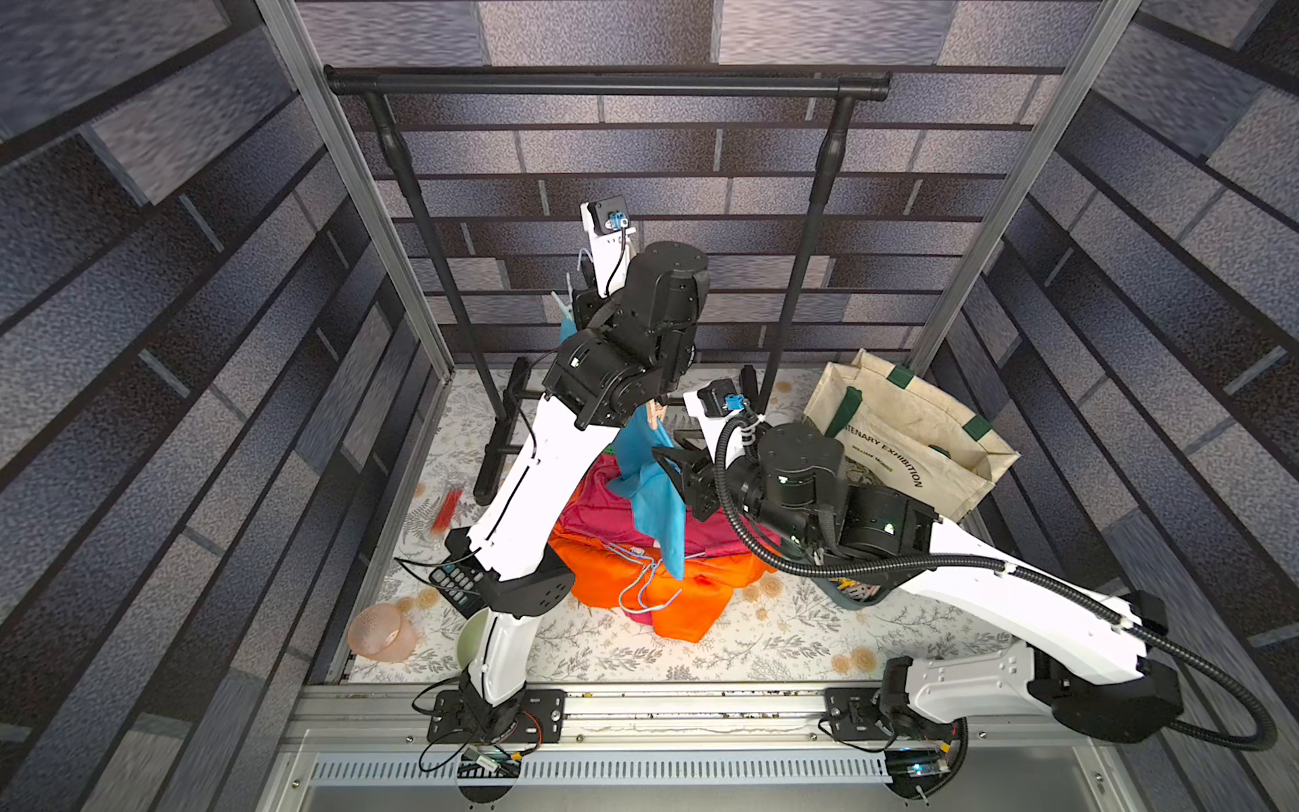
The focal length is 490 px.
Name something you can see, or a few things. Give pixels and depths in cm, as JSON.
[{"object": "aluminium base rail", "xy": [637, 735], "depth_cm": 74.6}]
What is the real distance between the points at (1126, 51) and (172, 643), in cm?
147.0
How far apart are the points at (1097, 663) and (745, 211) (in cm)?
84.9
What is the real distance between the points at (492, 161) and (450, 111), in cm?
9.5
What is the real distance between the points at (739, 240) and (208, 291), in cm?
86.3
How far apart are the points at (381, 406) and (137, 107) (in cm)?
57.4
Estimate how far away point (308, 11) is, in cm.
72.7
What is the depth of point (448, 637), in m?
0.832
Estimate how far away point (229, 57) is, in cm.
63.3
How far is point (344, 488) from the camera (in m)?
0.871
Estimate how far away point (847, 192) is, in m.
0.943
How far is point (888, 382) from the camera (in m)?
0.958
